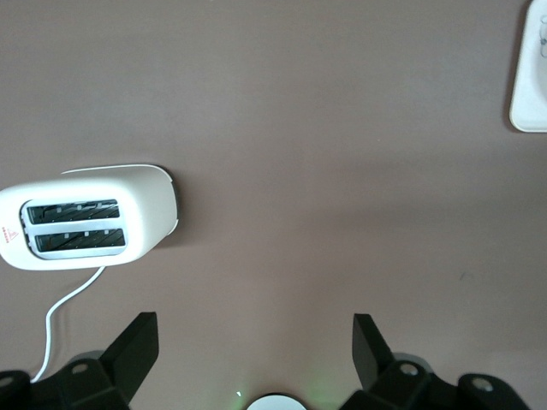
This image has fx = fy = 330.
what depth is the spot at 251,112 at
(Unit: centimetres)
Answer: 57.9
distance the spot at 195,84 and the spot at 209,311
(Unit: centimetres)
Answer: 43.2
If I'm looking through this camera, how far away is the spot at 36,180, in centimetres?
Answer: 61.0
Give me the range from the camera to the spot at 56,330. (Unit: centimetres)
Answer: 67.7
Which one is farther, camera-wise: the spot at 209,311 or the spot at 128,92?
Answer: spot at 209,311
